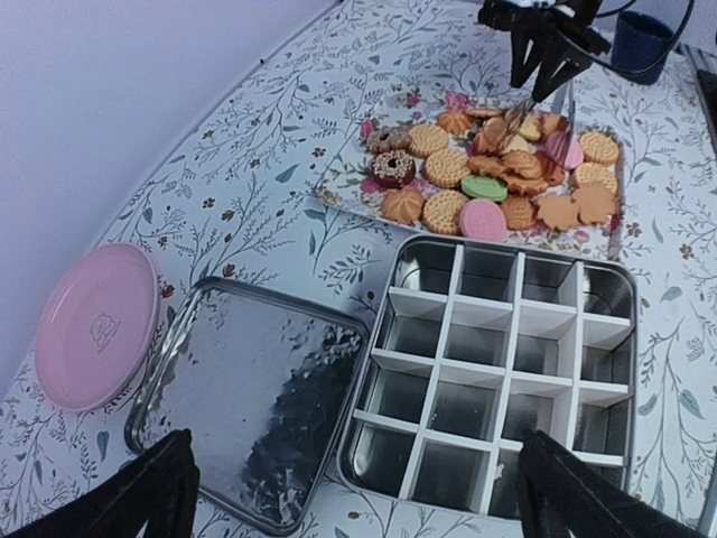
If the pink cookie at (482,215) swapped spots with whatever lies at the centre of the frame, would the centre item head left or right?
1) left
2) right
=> 2
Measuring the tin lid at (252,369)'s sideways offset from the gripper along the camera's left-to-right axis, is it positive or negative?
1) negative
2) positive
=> 1
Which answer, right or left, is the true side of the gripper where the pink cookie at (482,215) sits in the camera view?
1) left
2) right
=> 2
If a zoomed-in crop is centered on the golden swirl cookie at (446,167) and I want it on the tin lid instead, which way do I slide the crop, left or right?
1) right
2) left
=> 2
